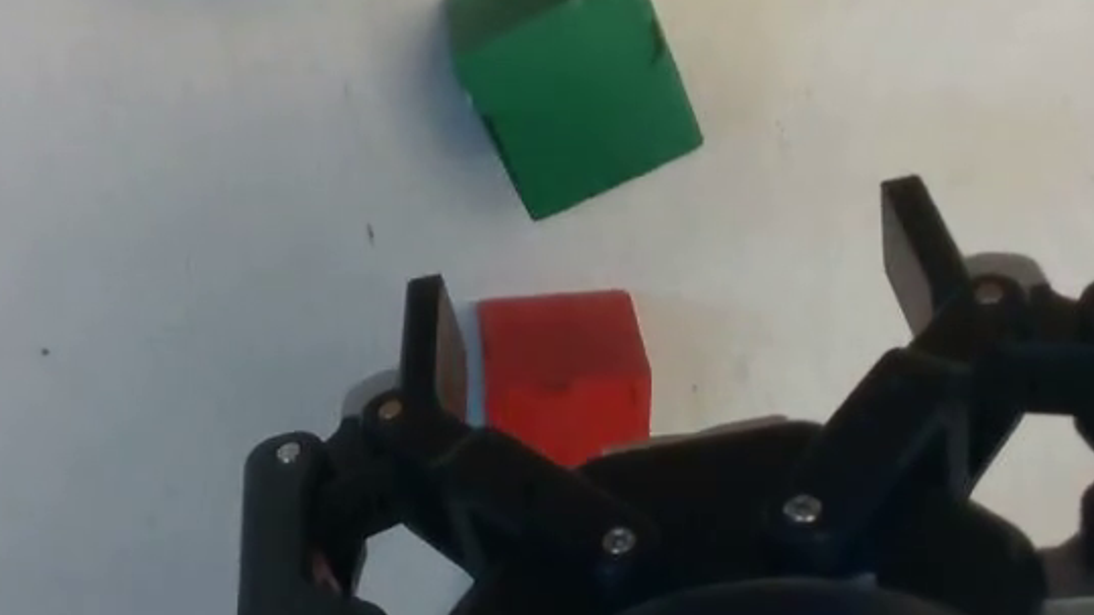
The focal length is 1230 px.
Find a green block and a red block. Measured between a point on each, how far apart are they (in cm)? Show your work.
Green block: pixel (571, 63), depth ≈ 29.7 cm
Red block: pixel (565, 374), depth ≈ 35.9 cm
Difference in the image plane ≈ 7.2 cm
Depth difference = 35.9 - 29.7 = 6.2 cm
Distance = √(difference in the image plane² + depth difference²) = √(7.2² + 6.2²) = 9.5 cm
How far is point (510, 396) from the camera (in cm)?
35.6
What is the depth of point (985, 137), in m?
0.370
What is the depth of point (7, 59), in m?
0.341
